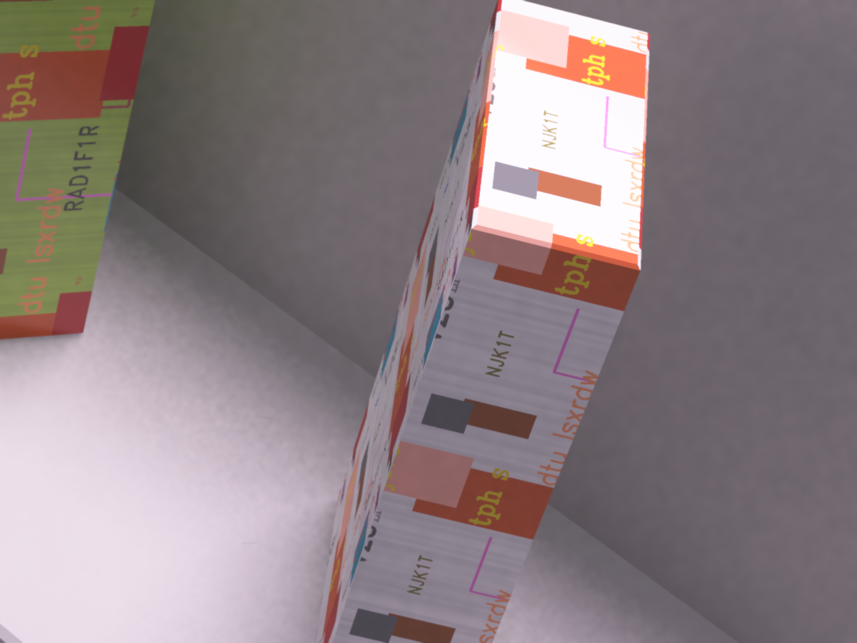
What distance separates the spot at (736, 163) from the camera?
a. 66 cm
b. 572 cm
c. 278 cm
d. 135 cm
a
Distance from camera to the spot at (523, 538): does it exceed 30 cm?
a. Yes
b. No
a
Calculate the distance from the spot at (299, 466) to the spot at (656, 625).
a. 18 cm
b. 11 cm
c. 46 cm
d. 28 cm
b
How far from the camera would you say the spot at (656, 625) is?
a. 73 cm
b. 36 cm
a
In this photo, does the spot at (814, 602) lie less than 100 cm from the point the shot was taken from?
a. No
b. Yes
b
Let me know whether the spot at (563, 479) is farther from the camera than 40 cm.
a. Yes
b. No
a
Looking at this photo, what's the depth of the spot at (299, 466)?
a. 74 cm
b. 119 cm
a
